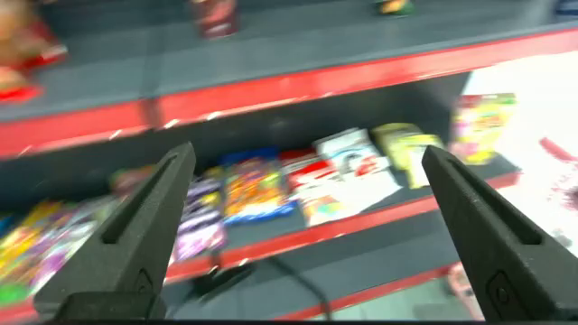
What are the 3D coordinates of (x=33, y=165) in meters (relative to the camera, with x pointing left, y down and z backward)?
(0.649, -0.013, -0.758)

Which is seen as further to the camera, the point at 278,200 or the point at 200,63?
the point at 278,200

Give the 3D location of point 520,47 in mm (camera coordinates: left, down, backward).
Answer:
(-378, -199, -472)

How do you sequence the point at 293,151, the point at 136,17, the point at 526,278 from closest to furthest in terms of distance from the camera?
the point at 526,278 < the point at 136,17 < the point at 293,151

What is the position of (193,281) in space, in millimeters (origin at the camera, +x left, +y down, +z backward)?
(308, 369, -984)

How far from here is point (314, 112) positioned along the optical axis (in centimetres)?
83.0

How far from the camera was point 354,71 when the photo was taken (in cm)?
43.4

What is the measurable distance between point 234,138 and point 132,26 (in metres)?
0.35

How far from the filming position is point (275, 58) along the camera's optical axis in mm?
465

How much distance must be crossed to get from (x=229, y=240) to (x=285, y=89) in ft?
1.33

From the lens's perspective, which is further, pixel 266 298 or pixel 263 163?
pixel 266 298

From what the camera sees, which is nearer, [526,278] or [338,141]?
[526,278]

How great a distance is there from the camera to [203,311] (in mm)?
938

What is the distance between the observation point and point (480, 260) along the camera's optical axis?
0.09 m

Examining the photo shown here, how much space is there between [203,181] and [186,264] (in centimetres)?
22.1

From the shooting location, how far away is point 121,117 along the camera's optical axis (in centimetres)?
38.9

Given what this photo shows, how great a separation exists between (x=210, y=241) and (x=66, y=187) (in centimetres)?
47.4

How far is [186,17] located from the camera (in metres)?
0.59

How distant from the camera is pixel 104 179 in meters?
0.82

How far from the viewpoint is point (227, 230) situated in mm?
702

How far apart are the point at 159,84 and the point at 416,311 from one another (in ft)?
3.39

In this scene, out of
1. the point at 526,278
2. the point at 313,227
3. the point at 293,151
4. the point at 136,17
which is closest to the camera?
the point at 526,278

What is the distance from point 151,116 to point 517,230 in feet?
1.34
